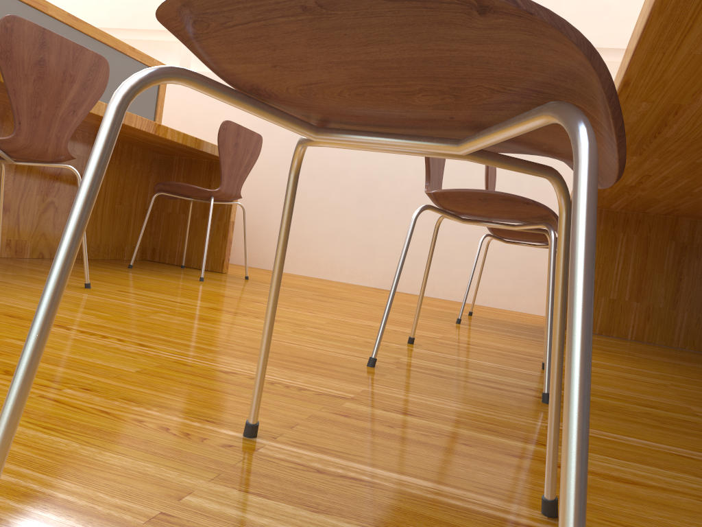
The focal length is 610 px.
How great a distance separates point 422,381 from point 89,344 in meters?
0.64

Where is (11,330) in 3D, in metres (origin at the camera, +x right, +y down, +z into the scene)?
(-0.64, 0.13, 1.15)

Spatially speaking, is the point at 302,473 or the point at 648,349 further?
the point at 648,349

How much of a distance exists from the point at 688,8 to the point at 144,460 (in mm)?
754

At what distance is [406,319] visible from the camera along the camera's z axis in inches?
88.3

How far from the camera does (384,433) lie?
850mm

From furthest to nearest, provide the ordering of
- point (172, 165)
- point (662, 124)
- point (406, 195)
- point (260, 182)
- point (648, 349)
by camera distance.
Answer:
1. point (260, 182)
2. point (406, 195)
3. point (172, 165)
4. point (648, 349)
5. point (662, 124)

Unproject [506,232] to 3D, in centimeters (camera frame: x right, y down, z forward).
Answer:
(60, -12, 234)

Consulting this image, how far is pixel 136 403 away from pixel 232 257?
3.13 metres

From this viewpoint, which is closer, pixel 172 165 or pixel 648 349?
pixel 648 349

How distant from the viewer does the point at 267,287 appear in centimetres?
270

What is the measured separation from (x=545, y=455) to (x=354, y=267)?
2819 millimetres

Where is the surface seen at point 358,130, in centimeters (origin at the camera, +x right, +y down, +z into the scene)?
(1, -11, 49)

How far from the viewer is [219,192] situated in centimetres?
265

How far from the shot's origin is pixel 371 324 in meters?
1.95

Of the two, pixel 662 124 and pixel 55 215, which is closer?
pixel 662 124

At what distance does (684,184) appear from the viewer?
1.77m

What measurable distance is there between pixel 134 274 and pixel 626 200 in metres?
1.94

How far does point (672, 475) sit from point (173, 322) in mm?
1090

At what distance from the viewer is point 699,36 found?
72 centimetres

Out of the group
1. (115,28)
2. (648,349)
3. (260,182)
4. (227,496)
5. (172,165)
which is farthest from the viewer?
(115,28)

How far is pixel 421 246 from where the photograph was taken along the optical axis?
139 inches

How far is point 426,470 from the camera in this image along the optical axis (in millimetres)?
731
